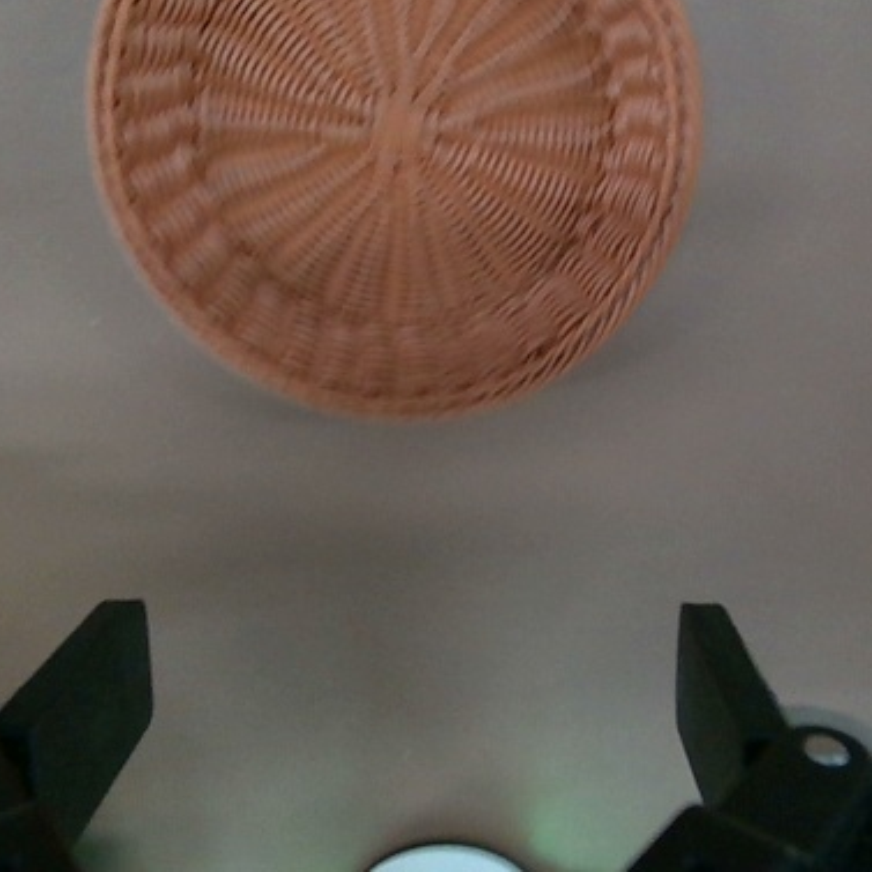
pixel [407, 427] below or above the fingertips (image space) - Above.
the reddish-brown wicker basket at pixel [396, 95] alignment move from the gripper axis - Left 0.033 m, up 0.121 m.
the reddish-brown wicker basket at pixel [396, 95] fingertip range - 0.350 m.
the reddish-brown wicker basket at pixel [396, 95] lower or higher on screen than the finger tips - Higher.
